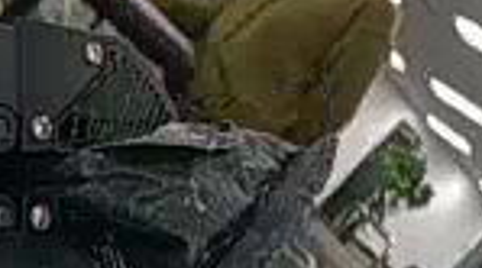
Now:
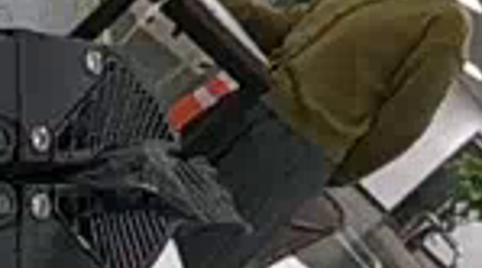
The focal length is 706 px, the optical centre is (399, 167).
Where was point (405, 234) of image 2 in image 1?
[336, 227]
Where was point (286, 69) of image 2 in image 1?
[212, 58]
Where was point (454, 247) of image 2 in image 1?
[386, 237]
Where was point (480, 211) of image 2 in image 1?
[409, 199]
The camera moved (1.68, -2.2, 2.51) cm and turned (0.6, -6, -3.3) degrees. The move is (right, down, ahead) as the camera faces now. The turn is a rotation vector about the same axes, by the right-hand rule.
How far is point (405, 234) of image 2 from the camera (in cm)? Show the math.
Match in image 1: (336, 227)
Lens distortion: small
With the camera's turn undone = (336, 227) rotated by (-0.6, 6, 3.3) degrees = (406, 233)
Parallax in x = 406 - 405 = 1 px, too small to triangulate
Depth ≈ 706.7 cm
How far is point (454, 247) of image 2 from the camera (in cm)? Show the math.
Match in image 1: (386, 237)
Lens distortion: small
With the camera's turn undone = (386, 237) rotated by (-0.6, 6, 3.3) degrees = (456, 246)
Parallax in x = 456 - 454 = 2 px, too small to triangulate
Depth ≈ 709.3 cm
